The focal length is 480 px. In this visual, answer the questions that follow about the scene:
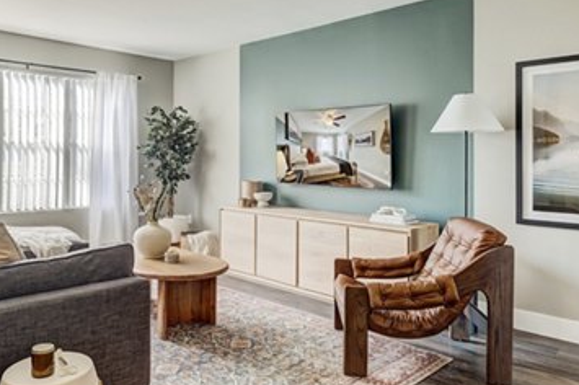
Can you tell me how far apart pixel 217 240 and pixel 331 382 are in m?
2.95

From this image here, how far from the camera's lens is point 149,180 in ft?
19.8

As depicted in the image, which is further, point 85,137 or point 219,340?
point 85,137

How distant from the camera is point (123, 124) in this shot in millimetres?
5582

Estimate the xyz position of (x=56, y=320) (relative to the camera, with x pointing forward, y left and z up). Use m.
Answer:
(1.89, 0.95, -0.52)

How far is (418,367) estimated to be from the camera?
3048 mm

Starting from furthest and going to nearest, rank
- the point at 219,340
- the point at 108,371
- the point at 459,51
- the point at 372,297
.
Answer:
the point at 459,51 → the point at 219,340 → the point at 372,297 → the point at 108,371

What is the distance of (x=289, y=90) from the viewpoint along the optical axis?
509cm

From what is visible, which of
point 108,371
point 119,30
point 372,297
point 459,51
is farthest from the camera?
point 119,30

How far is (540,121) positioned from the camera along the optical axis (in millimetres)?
3629

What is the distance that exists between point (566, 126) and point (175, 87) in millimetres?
4480

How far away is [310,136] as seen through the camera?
192 inches

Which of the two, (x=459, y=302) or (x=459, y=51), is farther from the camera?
(x=459, y=51)

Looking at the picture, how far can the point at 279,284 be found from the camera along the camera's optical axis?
4.61m

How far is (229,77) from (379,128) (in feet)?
6.98

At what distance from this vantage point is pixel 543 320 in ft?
12.2

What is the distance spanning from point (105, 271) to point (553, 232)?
304 cm

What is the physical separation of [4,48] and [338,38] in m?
3.41

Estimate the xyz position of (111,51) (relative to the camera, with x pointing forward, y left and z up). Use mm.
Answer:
(5536, 2160, 1713)

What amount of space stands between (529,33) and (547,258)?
5.22ft

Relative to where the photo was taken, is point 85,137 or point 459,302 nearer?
point 459,302

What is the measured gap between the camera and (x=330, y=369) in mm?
2950

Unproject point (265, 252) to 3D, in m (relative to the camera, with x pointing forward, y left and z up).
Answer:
(4.70, 0.25, -0.56)
